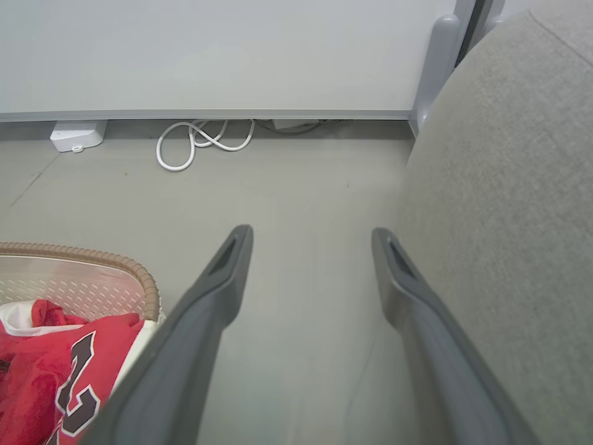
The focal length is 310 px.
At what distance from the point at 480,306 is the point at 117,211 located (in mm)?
564

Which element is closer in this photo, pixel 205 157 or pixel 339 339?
pixel 339 339

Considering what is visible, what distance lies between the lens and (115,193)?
563 millimetres

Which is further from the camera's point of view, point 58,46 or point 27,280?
point 58,46

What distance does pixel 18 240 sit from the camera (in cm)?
50.6

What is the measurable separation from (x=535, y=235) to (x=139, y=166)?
646mm

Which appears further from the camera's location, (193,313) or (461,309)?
(461,309)

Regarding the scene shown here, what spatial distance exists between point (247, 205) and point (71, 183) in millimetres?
351

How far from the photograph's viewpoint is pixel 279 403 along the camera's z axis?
1.118ft

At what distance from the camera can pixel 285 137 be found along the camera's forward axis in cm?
64.7

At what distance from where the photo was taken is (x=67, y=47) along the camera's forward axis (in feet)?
1.659

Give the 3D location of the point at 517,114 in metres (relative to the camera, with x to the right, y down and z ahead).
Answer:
(0.117, -0.057, 0.150)

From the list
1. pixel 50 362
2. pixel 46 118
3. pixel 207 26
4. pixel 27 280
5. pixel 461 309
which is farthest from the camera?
pixel 46 118

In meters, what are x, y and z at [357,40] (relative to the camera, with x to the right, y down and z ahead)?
(0.097, -0.290, 0.469)

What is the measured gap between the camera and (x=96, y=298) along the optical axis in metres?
0.336

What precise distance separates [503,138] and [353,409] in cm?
31.3

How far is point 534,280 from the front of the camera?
0.391 ft

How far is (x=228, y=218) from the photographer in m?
0.514

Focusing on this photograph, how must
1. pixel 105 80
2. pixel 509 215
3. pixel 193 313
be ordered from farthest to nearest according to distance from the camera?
pixel 105 80
pixel 509 215
pixel 193 313

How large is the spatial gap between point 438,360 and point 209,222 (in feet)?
1.589

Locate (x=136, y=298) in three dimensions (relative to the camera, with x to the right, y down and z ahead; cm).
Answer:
(-15.7, 7.4, 30.6)

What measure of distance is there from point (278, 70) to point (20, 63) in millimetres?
457

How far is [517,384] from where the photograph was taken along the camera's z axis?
0.119 m
